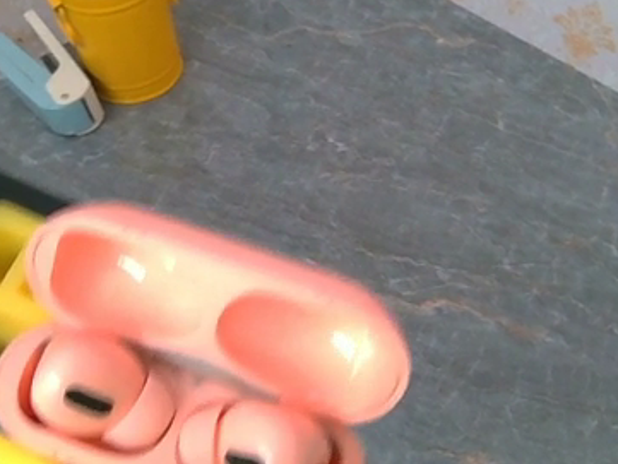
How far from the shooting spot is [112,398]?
0.095 meters

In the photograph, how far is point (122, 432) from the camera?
97 mm

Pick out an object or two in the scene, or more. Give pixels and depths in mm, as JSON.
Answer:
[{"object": "open coral charging case", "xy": [219, 307], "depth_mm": 99}]

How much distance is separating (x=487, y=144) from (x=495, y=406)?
0.230 metres

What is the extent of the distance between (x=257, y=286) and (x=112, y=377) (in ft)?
0.083

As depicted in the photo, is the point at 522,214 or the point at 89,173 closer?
the point at 522,214

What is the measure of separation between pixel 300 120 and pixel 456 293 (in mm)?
210

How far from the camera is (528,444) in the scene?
0.423m

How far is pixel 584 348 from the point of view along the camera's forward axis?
46.1 cm

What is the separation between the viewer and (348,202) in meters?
0.538

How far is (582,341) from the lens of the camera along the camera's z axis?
1.523ft

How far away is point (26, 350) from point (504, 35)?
2.073 ft

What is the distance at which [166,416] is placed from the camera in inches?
3.89

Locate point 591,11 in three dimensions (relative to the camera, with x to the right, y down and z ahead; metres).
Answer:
(0.235, -0.184, 0.583)

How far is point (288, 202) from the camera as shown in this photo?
539 mm

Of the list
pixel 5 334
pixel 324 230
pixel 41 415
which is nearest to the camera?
pixel 41 415

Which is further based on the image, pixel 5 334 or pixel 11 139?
pixel 11 139

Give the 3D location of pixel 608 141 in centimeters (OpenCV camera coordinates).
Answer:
(24.5, -7.4, 57.2)
